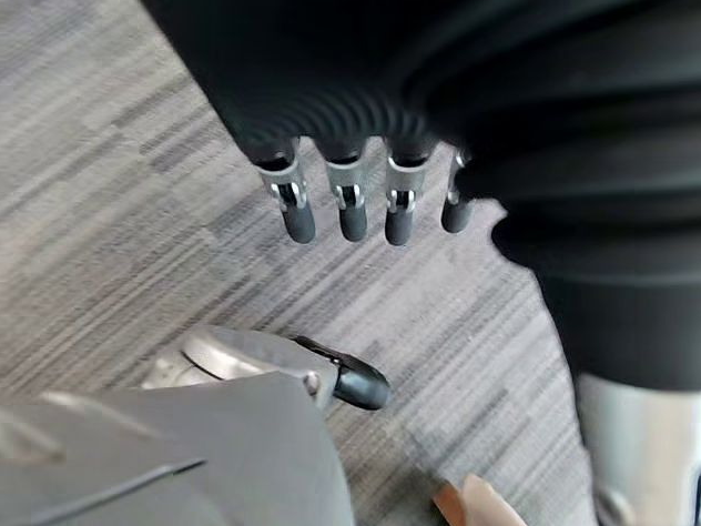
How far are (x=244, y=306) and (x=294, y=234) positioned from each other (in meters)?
0.375

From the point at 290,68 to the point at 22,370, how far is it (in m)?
0.615

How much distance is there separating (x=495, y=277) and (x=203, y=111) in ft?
1.781

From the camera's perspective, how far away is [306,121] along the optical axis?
0.078 m

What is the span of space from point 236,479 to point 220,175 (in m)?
0.479

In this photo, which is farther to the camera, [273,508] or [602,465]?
[273,508]

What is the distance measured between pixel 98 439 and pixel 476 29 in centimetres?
16.2

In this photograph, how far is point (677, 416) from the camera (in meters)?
0.059

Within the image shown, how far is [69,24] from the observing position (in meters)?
0.534

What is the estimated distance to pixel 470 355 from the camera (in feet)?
1.807

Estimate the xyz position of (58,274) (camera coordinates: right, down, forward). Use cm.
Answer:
(-41.3, 1.7, 48.6)

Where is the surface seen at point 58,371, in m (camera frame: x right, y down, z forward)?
(-0.404, 0.150, 0.471)

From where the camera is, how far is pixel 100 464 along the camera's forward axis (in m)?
0.110

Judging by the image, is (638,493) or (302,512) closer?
(638,493)

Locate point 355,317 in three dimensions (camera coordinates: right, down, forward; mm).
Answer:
(8, 89, 535)

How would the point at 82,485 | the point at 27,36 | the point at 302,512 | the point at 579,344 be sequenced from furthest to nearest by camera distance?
the point at 27,36
the point at 302,512
the point at 82,485
the point at 579,344

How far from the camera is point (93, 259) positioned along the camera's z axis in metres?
0.496

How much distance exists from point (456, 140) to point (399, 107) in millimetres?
13

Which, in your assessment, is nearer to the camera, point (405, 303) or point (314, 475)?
point (314, 475)

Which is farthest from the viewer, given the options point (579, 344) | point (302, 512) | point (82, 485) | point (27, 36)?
point (27, 36)

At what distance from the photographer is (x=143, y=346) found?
1.619 ft

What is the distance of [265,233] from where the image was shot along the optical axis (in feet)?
1.743

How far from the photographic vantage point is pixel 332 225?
543 mm
